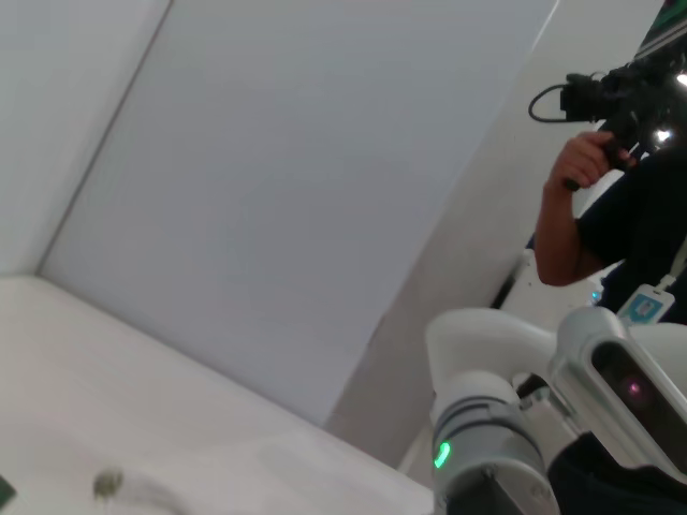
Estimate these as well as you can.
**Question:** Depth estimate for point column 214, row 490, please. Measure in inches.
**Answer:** It's 20.6 in away.

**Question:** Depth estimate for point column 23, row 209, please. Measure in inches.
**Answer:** It's 26.4 in away.

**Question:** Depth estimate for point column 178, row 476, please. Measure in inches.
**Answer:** It's 20.3 in away.

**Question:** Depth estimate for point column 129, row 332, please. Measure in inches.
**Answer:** It's 30.0 in away.

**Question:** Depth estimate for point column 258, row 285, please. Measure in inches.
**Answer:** It's 28.9 in away.

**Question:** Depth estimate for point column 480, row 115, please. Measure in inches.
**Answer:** It's 27.6 in away.

